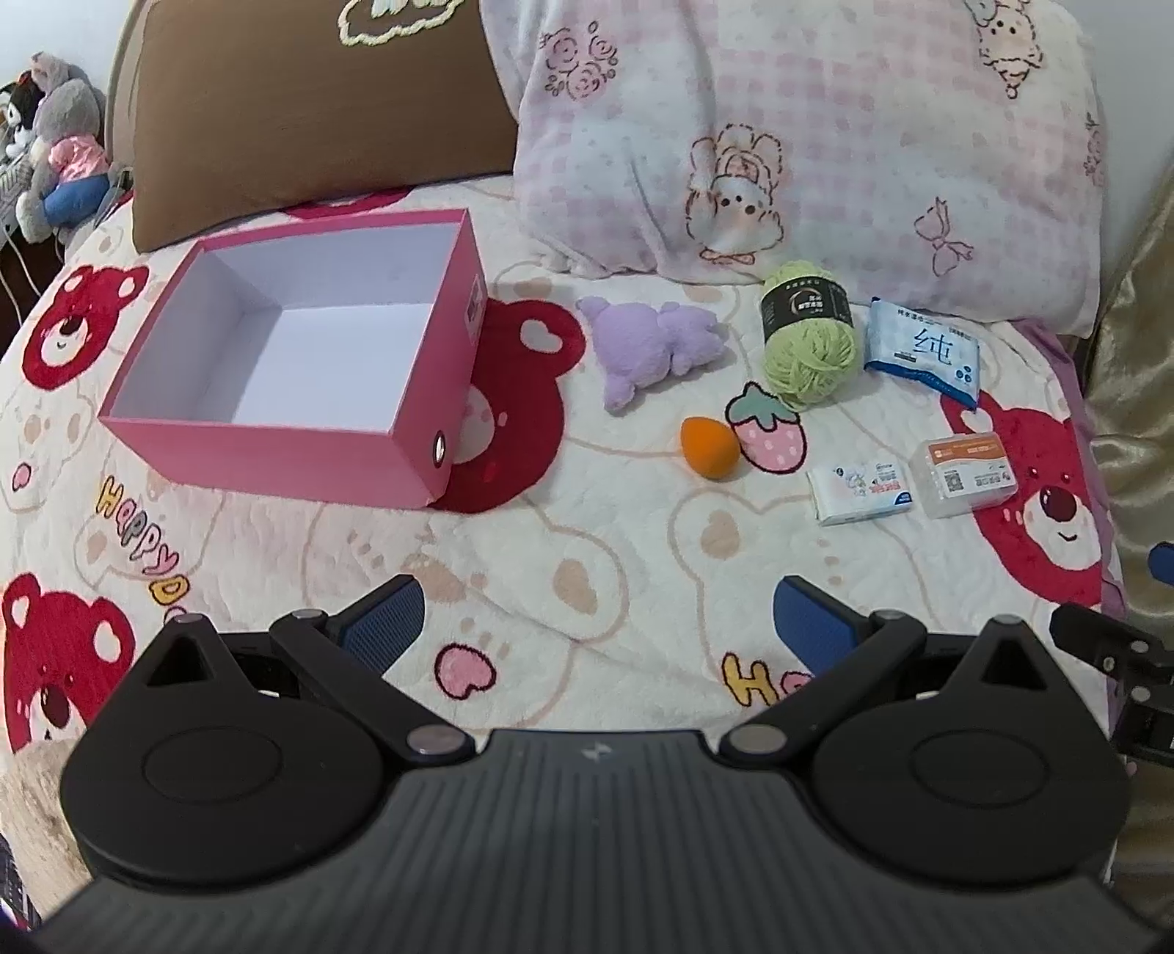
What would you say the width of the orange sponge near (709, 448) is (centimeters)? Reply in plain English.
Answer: Measured across, the orange sponge near (709, 448) comes to 4.1 centimeters.
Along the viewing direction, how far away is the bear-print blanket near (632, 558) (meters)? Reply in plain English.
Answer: Relative to the camera, the bear-print blanket near (632, 558) sits at a depth of 0.367 meters.
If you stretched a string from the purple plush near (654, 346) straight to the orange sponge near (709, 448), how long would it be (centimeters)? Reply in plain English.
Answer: As the crow flies, the purple plush near (654, 346) to the orange sponge near (709, 448) is 9.4 centimeters.
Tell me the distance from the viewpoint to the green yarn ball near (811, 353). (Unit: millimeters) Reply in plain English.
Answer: The depth of the green yarn ball near (811, 353) is 382 millimeters.
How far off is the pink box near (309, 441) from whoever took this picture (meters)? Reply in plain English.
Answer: Seen from the camera, the pink box near (309, 441) lies at a depth of 0.300 meters.
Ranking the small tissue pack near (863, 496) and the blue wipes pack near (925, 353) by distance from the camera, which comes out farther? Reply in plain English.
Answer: Of the small tissue pack near (863, 496) and the blue wipes pack near (925, 353), the one with the larger depth is the blue wipes pack.
